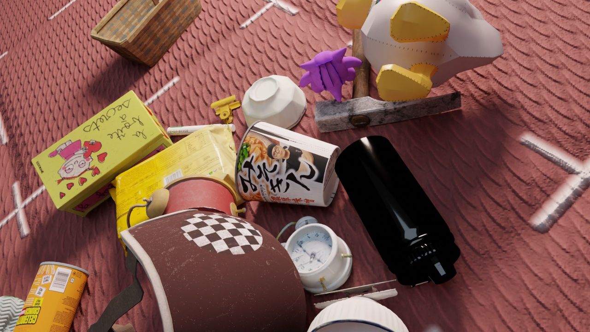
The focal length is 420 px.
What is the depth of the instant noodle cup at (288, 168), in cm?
61.1
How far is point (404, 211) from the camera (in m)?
0.48
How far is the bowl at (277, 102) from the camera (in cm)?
73.6
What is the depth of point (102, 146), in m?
0.73
